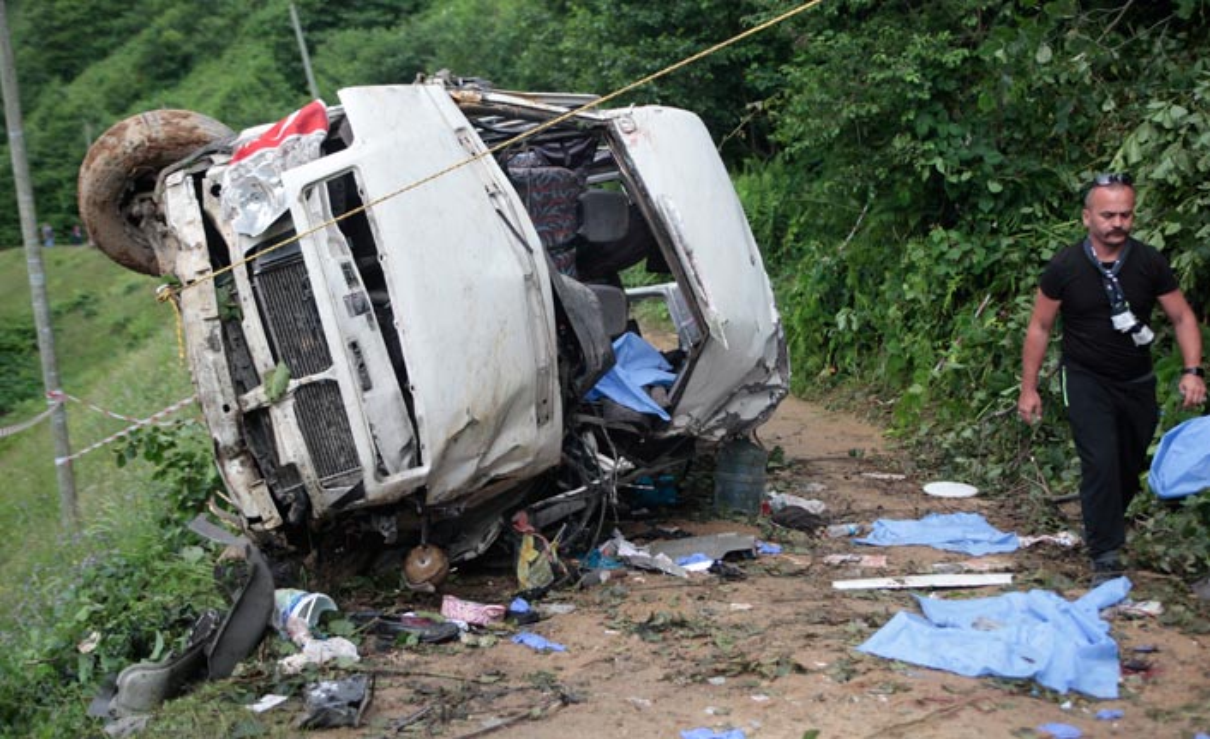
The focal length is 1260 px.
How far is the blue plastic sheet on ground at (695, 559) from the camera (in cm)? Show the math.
Edge pixels: (676, 561), (713, 560)
Actual size ≈ 18.4 cm
Size in the image = √((713 − 676)² + (561 − 560)²) = 37 px
Depth = focal length × actual size ÷ size in the image = 1260 × 18.4 ÷ 37 = 626.6 cm
